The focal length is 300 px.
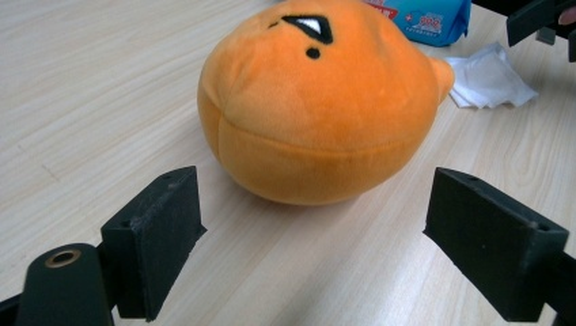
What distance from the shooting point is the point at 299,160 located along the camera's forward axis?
0.407 feet

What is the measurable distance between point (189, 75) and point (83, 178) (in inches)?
4.77

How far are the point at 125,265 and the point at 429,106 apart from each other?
0.145 metres

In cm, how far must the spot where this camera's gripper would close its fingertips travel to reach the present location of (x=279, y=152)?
2.0

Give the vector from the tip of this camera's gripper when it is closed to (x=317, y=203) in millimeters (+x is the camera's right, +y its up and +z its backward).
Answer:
(5, -13, -35)

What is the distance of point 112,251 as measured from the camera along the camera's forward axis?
0.063 meters

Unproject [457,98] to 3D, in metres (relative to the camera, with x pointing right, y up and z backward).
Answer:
(0.160, 0.062, -0.278)

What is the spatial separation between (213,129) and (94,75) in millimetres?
175

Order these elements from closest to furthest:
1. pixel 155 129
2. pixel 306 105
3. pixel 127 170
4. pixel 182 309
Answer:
pixel 306 105 → pixel 182 309 → pixel 127 170 → pixel 155 129

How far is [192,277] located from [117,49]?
0.738 feet

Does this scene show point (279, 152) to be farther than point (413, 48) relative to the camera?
No

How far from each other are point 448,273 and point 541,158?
15.4cm

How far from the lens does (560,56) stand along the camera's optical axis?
0.362 meters

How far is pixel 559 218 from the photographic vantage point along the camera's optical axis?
21.1 cm

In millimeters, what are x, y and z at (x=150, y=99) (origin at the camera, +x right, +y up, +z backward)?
(-110, 51, -235)

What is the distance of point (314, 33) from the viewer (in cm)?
12.3

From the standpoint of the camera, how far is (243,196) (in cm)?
19.2

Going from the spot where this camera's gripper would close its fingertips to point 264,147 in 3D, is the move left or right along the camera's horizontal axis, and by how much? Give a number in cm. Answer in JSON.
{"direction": "left", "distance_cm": 2.0}

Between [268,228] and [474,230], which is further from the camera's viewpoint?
[268,228]

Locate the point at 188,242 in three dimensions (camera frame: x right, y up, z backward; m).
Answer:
(-0.028, -0.023, -0.084)

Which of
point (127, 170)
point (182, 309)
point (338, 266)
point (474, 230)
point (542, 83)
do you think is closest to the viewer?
point (474, 230)

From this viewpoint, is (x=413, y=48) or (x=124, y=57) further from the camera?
(x=124, y=57)

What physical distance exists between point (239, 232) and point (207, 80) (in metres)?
0.090

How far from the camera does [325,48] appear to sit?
0.121 m

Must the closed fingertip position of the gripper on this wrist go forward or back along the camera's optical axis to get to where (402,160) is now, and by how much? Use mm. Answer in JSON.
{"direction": "forward", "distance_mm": 33}

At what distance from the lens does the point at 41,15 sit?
28.6 cm

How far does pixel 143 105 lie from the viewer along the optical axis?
0.231 meters
